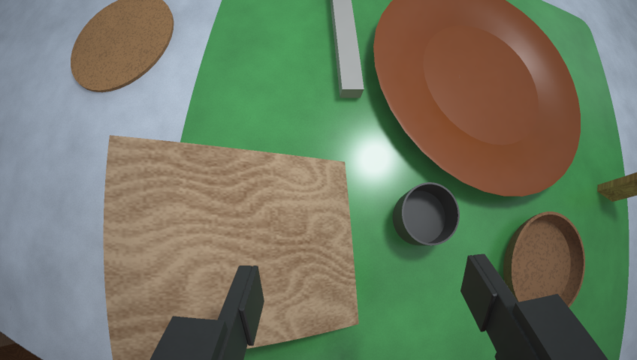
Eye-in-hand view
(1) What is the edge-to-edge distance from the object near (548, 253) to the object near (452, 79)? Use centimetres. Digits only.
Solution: 1.5
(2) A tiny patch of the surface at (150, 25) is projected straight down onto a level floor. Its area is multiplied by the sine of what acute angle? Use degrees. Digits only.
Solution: 90
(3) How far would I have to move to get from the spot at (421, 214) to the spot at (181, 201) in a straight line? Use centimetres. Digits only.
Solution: 14.8
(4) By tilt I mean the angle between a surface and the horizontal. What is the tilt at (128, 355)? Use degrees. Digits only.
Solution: 31
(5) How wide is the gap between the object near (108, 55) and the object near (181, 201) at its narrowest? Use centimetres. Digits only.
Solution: 8.5
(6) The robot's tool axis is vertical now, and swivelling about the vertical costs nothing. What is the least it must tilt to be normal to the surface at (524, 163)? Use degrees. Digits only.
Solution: 16
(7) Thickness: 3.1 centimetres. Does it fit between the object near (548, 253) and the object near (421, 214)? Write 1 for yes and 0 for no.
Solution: 1
